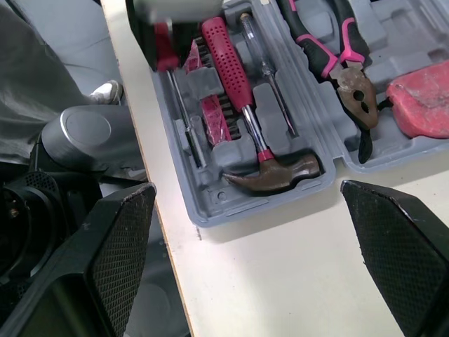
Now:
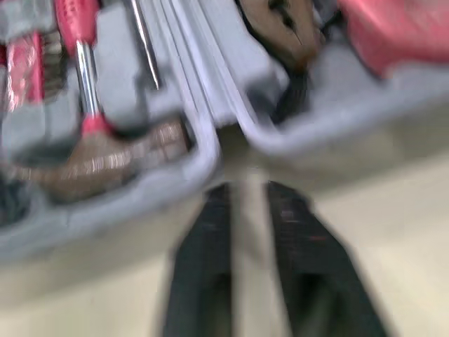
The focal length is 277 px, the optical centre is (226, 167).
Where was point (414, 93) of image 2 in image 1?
[422, 148]
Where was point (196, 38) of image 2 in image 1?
[318, 112]
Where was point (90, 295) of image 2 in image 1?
[274, 234]
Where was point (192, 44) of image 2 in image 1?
[316, 115]
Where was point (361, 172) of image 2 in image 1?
[397, 179]
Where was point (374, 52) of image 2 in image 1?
[405, 127]
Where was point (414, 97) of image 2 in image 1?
[422, 150]
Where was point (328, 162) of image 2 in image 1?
[383, 175]
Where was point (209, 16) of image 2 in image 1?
[323, 99]
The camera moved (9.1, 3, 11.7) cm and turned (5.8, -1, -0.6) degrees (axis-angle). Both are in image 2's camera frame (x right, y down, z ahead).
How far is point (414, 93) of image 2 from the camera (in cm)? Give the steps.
Same point in image 1: (422, 148)
Lens distortion: small
Corrected for the turn = (422, 148) rotated by (-5.8, 1, 0.6) degrees = (429, 178)
Shift in y = 178 − 93 = 85 px
Pixels from centre = 178 − 167 = 11 px
Depth = (focal length × move down − pixels from centre × move ahead) ÷ shift = (277 × 3 − 11 × 11.7) ÷ 85 = (831 − 128.7) ÷ 85 = 702.3 ÷ 85 = 8.3 cm
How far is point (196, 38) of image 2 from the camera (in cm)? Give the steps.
Same point in image 1: (318, 112)
Lens distortion: small
Corrected for the turn = (318, 112) rotated by (-5.8, 1, 0.6) degrees = (322, 141)
Shift in x = 322 − 196 = 126 px
Pixels from centre = 322 − 226 = 96 px
Depth = (focal length × move right − pixels from centre × move ahead) ÷ shift = (277 × 9.1 − 96 × 11.7) ÷ 126 = (2520.7 − 1123.2) ÷ 126 = 1397.5 ÷ 126 = 11.1 cm
